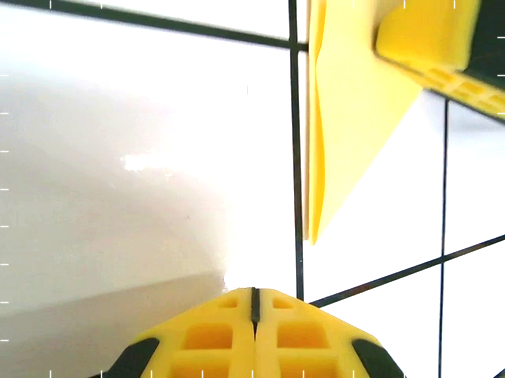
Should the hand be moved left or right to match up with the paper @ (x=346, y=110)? The lateral correction needed for the paper @ (x=346, y=110) is to the right.
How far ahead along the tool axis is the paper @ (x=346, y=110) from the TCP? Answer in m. Along the tool axis, the paper @ (x=346, y=110) sits beyond the tool tip by 0.060 metres.
